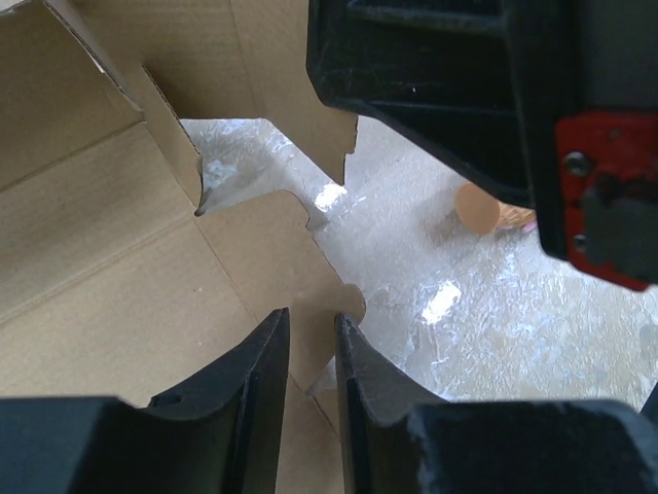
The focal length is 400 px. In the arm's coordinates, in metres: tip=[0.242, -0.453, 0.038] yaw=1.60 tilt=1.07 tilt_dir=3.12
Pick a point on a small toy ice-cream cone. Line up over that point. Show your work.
Small toy ice-cream cone: at (483, 213)
Going straight down, the gripper lands at: (310, 319)
Error right in the picture ~ 0.068 m
Error up in the picture ~ 0.042 m
Picture right, in the arm's axes = (cos(yaw), sin(yaw)) = (cos(1.60), sin(1.60)) = (-0.029, 1.000)
Picture up, in the arm's axes = (-sin(yaw), cos(yaw)) = (-1.000, -0.029)
Move = error right * picture right + error up * picture up = 0.068 * (-0.029, 1.000) + 0.042 * (-1.000, -0.029) = (-0.044, 0.067) m
New position = tip + move = (0.242, -0.453) + (-0.044, 0.067) = (0.198, -0.386) m
Distance to move = sqrt((-0.044)**2 + 0.067**2) = 0.080 m
Lined up before the move (within 0.02 m)? 0.080 >= 0.02, so no
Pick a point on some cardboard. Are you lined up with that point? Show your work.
Cardboard: at (126, 290)
Going straight down, the gripper lands at: (310, 319)
Error right in the picture ~ -0.078 m
Error up in the picture ~ 0.011 m
Picture right, in the arm's axes = (cos(yaw), sin(yaw)) = (cos(1.60), sin(1.60)) = (-0.029, 1.000)
Picture up, in the arm's axes = (-sin(yaw), cos(yaw)) = (-1.000, -0.029)
Move = error right * picture right + error up * picture up = -0.078 * (-0.029, 1.000) + 0.011 * (-1.000, -0.029) = (-0.009, -0.078) m
New position = tip + move = (0.242, -0.453) + (-0.009, -0.078) = (0.233, -0.531) m
Distance to move = sqrt((-0.009)**2 + (-0.078)**2) = 0.079 m
Lined up (within 0.02 m)? 0.079 >= 0.02, so no
